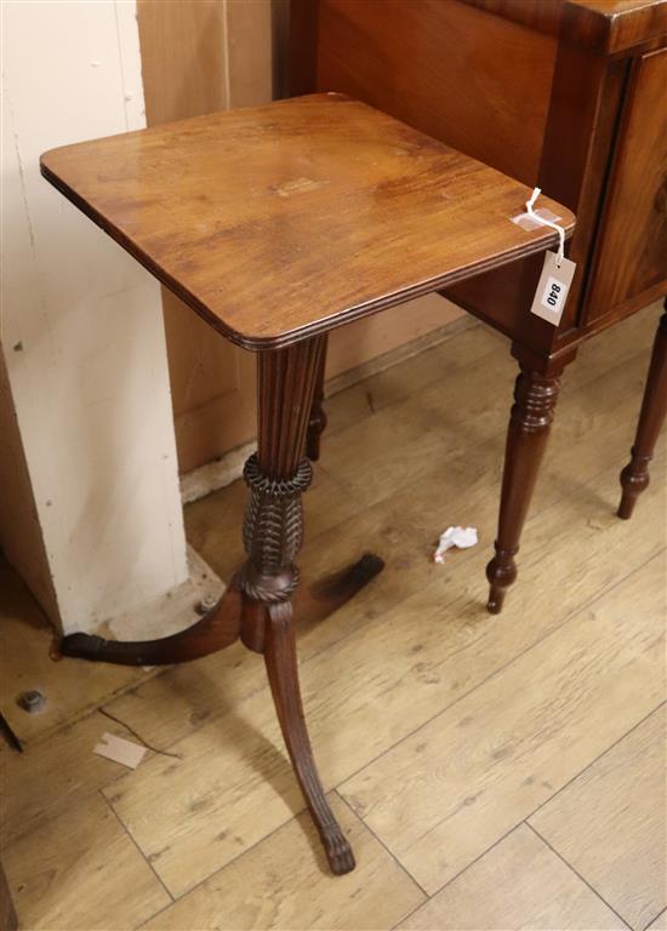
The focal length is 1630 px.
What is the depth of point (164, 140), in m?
1.49
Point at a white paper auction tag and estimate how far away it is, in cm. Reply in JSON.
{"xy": [553, 287], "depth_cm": 148.1}
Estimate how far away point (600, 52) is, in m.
1.44
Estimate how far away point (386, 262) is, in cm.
134.2
